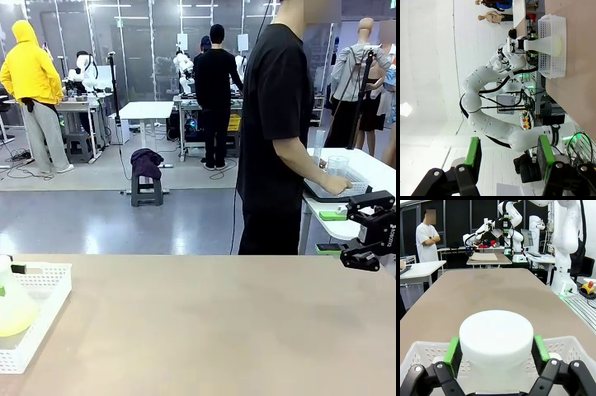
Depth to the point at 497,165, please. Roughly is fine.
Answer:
Around 3.1 metres.
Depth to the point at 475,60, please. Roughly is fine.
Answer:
Somewhere near 4.2 metres.
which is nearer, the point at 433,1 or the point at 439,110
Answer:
The point at 433,1, it seems.
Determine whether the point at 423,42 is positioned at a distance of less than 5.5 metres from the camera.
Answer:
yes
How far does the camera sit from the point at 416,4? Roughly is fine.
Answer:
Maybe 3.6 metres.
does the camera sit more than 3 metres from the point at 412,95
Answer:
yes
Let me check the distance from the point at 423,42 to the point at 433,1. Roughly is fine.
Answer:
Somewhere around 1.2 metres.
